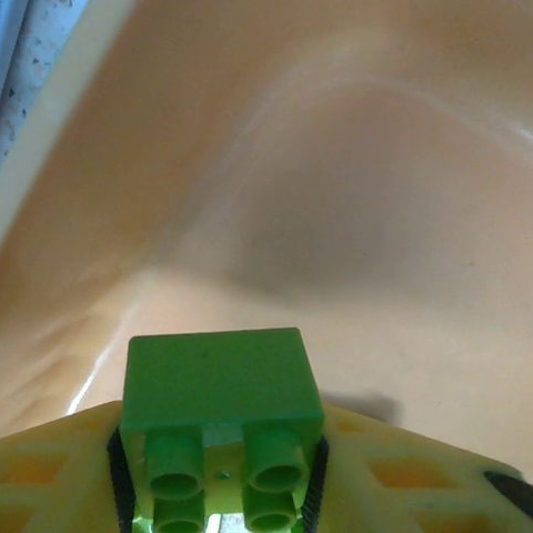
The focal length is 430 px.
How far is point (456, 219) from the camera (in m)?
0.110
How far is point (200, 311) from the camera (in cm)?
12.2
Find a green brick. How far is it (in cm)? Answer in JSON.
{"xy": [223, 416], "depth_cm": 7.0}
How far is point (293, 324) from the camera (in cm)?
12.0
